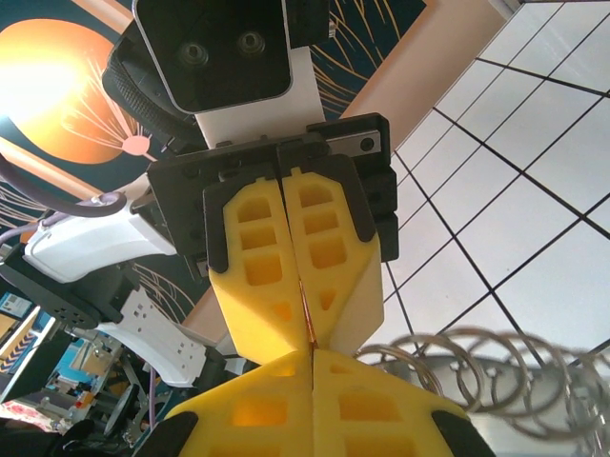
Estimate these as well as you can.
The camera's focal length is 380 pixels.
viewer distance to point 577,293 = 29.4 centimeters
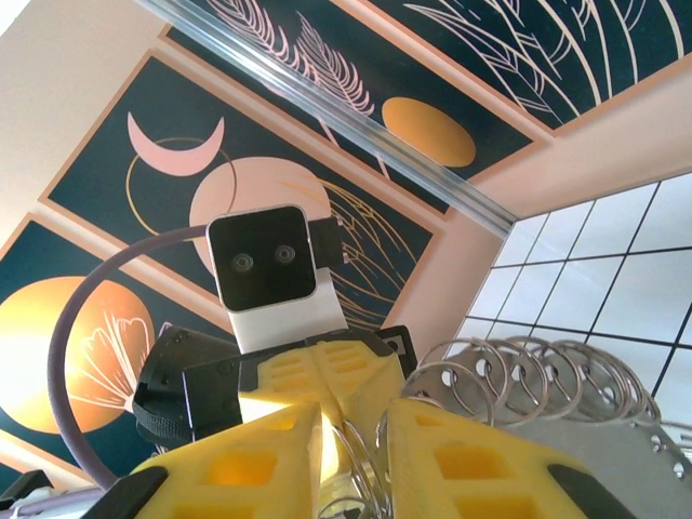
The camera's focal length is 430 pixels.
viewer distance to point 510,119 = 57.5 centimeters
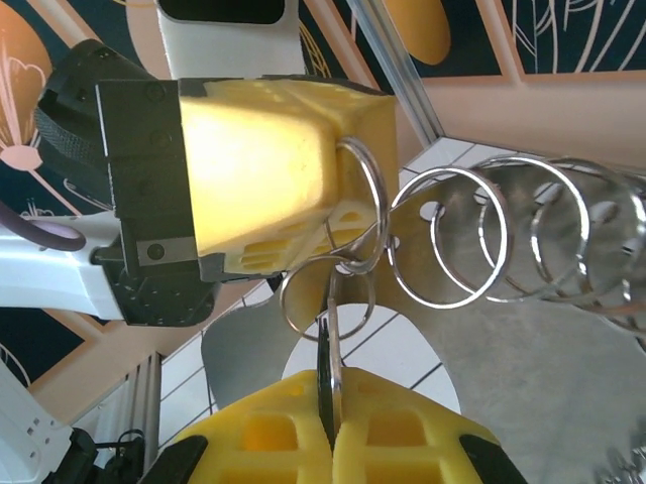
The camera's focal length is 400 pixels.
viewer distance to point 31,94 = 59.7 centimeters
